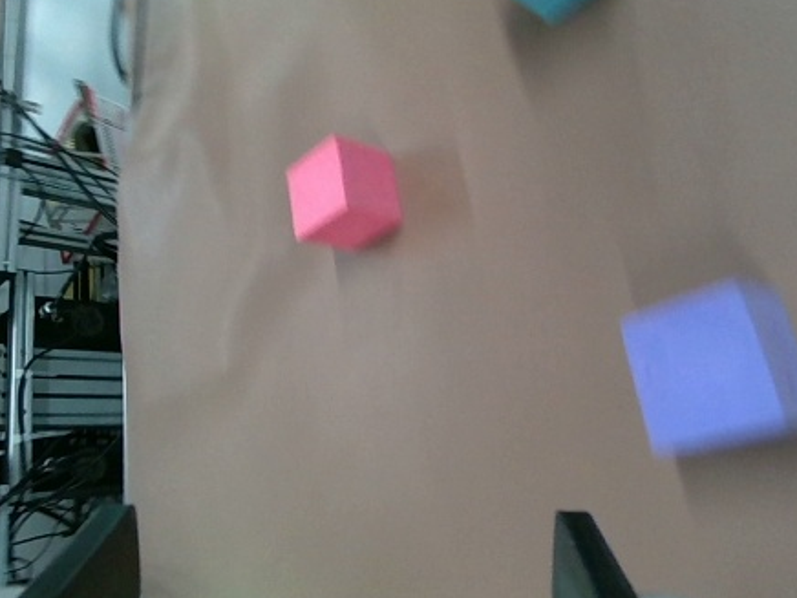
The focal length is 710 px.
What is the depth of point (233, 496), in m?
0.638
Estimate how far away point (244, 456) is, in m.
0.635
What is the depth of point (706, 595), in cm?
34.9
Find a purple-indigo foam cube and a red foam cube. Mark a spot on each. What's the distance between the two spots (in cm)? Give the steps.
Purple-indigo foam cube: at (717, 364), depth ≈ 30.0 cm
Red foam cube: at (344, 191), depth ≈ 49.5 cm
Difference across the image ≈ 19.8 cm
Depth difference = 49.5 - 30.0 = 19.5 cm
Distance = √(difference across the image² + depth difference²) = √(19.8² + 19.5²) = 27.8 cm
